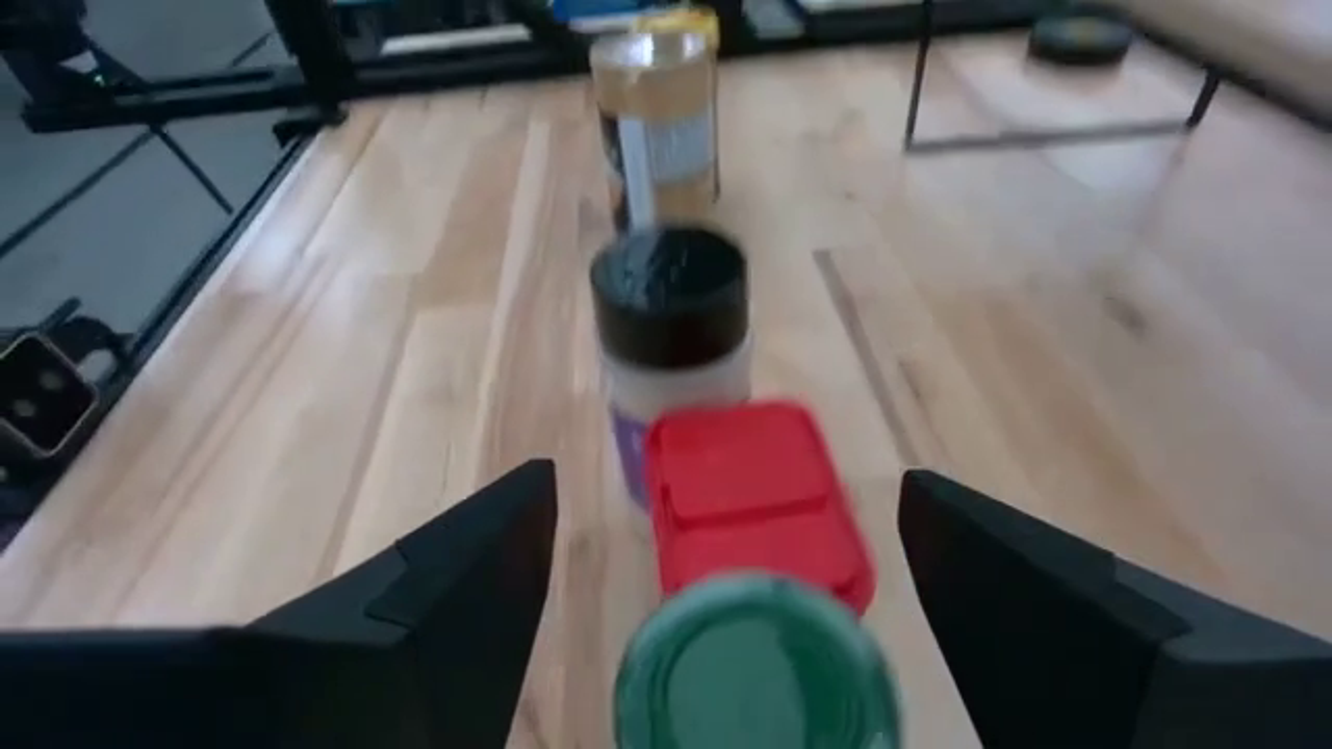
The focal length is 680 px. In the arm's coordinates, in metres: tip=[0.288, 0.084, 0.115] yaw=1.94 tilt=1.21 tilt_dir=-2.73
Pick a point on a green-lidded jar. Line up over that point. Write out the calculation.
Green-lidded jar: pixel (758, 656)
Where the gripper would land: below the image
Gap right in the image ≈ 0.002 m
Gap up in the image ≈ -0.018 m, after correcting for the viewing angle (in raw pixels, the point is above the landing spot)
Image right, in the arm's axes = (cos(yaw), sin(yaw)) = (cos(1.94), sin(1.94)) = (-0.361, 0.933)
Image up, in the arm's axes = (-sin(yaw), cos(yaw)) = (-0.933, -0.361)
Move = gap right × image right + gap up × image up = 0.002 × (-0.361, 0.933) + (-0.018) × (-0.933, -0.361) = (0.016, 0.008) m
Target = tip + move = (0.288, 0.084) + (0.016, 0.008) = (0.304, 0.092) m
Distance to move = √(0.016² + 0.008²) = 0.018 m
Already lined up (within 0.02 m)? 0.018 < 0.02, so yes
